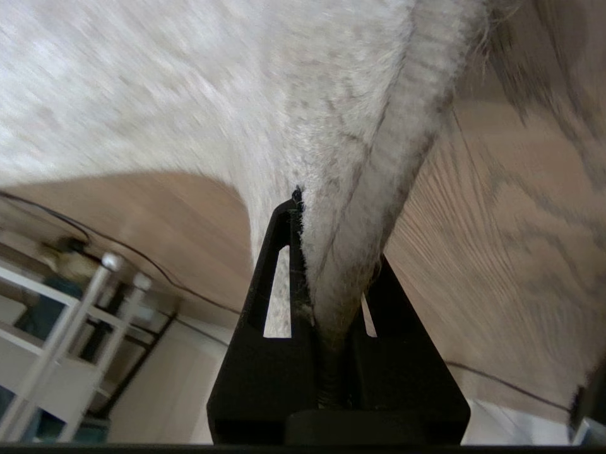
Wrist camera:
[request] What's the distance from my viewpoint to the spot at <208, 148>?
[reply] Estimated at 374 mm.
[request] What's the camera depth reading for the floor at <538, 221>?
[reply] The depth is 340 mm.
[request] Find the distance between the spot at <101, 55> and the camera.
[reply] Approximately 314 mm.
